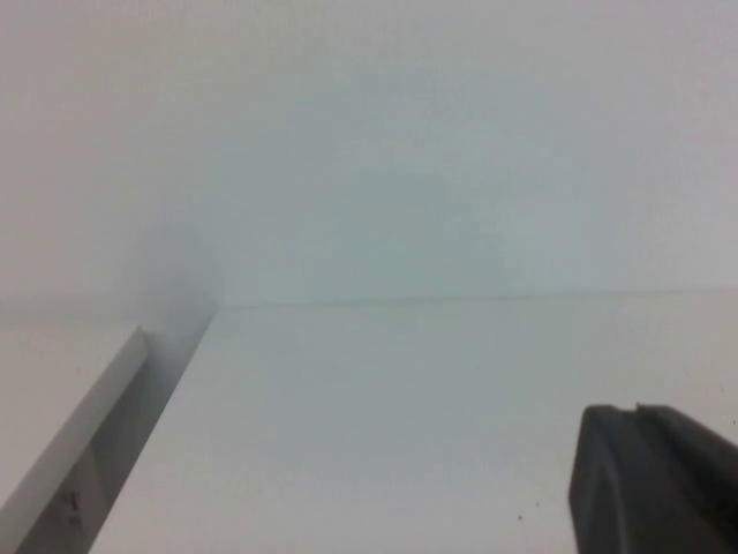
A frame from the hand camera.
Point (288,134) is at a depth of 529 mm.
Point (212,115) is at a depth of 528 mm.
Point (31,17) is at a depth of 509 mm.
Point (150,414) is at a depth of 647 mm.
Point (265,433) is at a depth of 436 mm.
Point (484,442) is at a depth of 411 mm.
